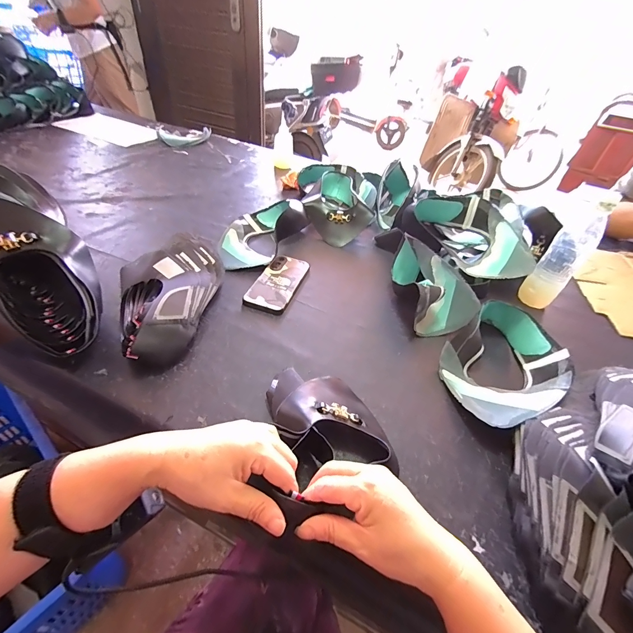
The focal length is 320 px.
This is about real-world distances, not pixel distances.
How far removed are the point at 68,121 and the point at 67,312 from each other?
1.290 meters

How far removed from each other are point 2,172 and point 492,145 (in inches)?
106.22

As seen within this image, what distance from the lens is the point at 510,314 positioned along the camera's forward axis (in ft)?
1.862

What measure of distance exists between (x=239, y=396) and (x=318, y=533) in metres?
0.242

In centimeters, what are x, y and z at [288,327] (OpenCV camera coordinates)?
(-4.7, 1.9, 54.9)

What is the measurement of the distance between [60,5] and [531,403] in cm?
276.4

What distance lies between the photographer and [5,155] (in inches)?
39.33

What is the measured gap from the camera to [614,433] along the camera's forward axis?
350mm

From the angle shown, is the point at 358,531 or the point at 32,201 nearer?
the point at 358,531

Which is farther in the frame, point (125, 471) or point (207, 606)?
point (207, 606)

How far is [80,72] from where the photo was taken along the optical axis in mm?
2048

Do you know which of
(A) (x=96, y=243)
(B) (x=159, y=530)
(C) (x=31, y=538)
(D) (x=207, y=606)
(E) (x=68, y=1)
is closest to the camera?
(C) (x=31, y=538)

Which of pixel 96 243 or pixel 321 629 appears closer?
pixel 321 629

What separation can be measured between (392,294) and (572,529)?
443 mm

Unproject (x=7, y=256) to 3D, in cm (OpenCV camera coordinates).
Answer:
(-42.8, -8.3, 45.1)

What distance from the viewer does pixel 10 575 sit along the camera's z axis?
21.7 centimetres

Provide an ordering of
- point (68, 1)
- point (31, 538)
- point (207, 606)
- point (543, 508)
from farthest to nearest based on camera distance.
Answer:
point (68, 1), point (207, 606), point (543, 508), point (31, 538)

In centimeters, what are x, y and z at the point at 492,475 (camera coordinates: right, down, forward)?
(21.5, 19.6, 39.9)

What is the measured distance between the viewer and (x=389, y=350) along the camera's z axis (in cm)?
54.6

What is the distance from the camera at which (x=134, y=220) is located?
77.5cm

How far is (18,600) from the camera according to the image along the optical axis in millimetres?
772

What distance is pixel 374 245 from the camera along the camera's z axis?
794 millimetres

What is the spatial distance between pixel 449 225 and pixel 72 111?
5.242 ft
